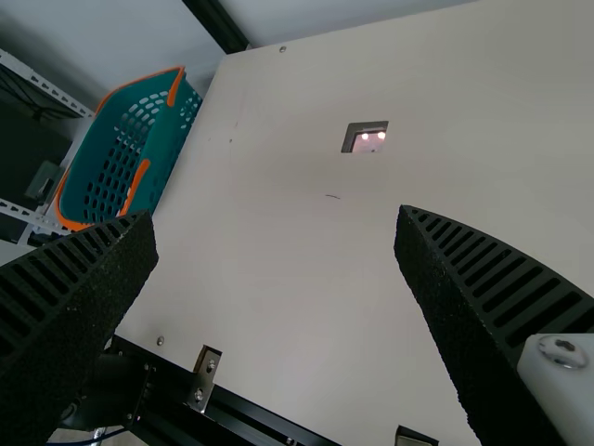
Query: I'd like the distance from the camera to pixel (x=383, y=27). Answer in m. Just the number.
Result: 0.587
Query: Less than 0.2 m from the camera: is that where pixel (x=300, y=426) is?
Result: no
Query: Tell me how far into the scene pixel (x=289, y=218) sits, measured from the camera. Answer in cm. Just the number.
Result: 53.1
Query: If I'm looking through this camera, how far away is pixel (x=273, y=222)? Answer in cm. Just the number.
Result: 54.4
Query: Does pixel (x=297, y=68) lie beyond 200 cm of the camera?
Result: no
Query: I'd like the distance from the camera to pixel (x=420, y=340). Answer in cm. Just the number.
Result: 38.2
